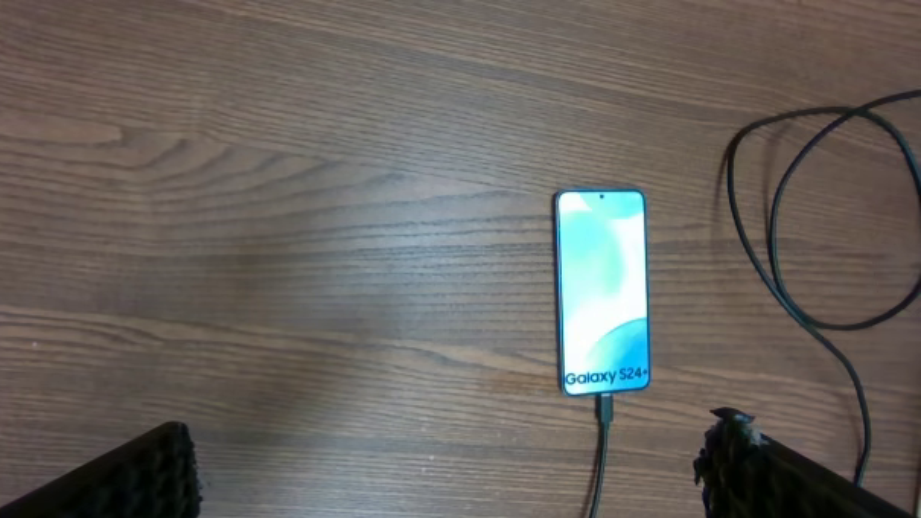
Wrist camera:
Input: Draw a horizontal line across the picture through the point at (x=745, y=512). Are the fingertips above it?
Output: yes
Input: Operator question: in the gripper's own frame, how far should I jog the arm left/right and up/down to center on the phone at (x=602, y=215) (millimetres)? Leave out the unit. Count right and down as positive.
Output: (129, 54)
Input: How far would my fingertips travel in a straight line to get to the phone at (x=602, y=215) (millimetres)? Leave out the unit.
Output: 324
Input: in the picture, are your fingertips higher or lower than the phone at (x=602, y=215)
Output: lower
